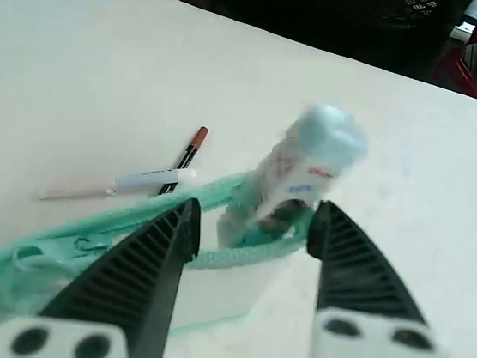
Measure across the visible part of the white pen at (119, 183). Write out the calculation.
True size ≈ 13.7 cm
Edge pixels: (45, 191), (194, 176)
Size in pixels = sqrt((194 - 45)^2 + (191 - 176)^2) = 150 px
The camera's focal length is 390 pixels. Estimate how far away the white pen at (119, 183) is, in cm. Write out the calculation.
Distance from the camera = focal length * true size / size in pixels = 390 * 13.7 / 150 = 35.6 cm
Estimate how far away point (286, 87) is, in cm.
40.9
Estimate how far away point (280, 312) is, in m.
0.315
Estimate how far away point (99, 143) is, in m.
0.385
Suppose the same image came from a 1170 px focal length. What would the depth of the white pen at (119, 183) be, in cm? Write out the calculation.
Distance from the camera = focal length * true size / size in pixels = 1170 * 13.7 / 150 = 106.9 cm
